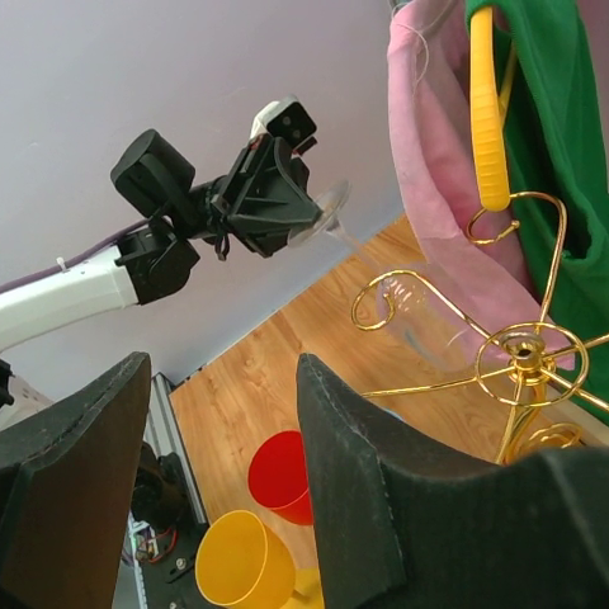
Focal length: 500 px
Counting only the direction the gripper points, the green shirt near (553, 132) is ahead of the jaw tips by 7.8 inches.
The left/right displacement of the green shirt relative to the tool tip is 7.9 inches right.
